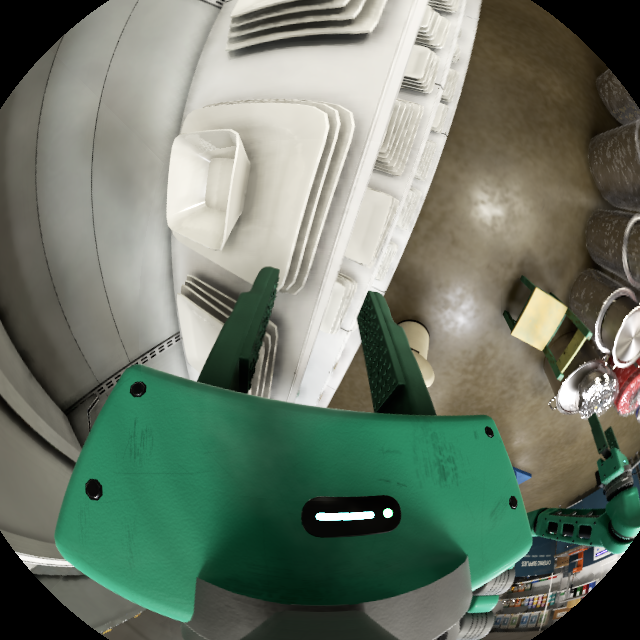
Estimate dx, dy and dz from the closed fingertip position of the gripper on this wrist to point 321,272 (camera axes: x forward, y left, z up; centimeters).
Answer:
(15.9, -0.2, 4.3)

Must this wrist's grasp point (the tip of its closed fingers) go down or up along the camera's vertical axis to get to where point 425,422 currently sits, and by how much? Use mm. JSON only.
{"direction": "down", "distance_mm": 47}

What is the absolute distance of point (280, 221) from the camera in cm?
24.3

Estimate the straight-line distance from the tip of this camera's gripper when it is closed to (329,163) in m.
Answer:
0.163

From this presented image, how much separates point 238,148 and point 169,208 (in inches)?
6.32

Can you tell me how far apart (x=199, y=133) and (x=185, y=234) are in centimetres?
13.3

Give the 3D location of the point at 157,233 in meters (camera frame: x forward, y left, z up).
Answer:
(0.399, 0.361, 0.192)

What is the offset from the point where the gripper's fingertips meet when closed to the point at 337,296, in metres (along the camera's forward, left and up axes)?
(0.593, -0.056, 0.055)

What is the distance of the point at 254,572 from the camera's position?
19 mm

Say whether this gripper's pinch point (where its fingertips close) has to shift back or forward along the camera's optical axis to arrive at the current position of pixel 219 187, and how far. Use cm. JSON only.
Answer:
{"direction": "forward", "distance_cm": 11.0}

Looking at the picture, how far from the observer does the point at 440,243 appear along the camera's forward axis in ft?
3.521

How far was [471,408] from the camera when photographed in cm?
138.7

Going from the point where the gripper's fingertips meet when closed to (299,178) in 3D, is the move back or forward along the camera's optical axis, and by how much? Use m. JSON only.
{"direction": "forward", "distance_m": 0.062}

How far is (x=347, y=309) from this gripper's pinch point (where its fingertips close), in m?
0.649

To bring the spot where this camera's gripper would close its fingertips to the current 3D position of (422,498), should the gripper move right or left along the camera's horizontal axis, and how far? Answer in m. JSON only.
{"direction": "right", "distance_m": 0.021}

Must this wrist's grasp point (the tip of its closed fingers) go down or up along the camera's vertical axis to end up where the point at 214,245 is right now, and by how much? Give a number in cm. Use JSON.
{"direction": "up", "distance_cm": 6.7}

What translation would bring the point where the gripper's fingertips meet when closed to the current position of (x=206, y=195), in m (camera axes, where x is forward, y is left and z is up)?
(0.126, 0.163, 0.158)

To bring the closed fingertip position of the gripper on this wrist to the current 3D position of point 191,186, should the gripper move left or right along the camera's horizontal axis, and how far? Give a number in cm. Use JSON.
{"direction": "left", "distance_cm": 18.1}

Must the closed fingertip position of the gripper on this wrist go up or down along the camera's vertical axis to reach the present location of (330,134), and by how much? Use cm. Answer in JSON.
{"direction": "up", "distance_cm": 16.6}

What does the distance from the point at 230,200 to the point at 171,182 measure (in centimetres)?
13.4
